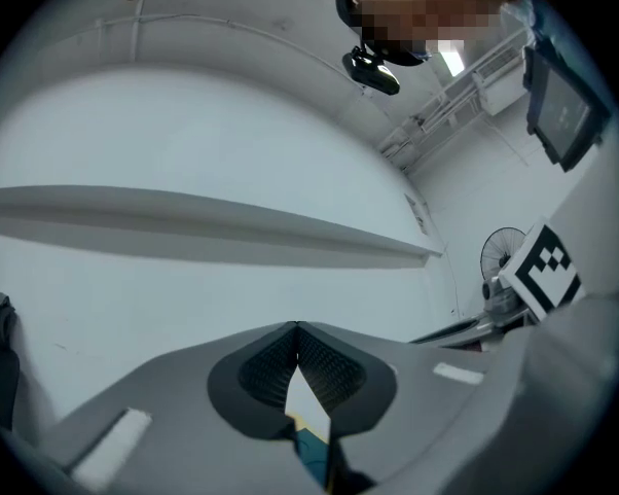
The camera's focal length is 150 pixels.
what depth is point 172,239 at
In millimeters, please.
About 451 mm.
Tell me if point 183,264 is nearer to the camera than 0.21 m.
No
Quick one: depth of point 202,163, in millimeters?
Somewhere near 448 mm.
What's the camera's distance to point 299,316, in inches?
About 24 in from the camera.
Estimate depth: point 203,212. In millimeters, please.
Point 203,212 sits about 479 mm away.
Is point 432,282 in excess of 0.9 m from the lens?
Yes
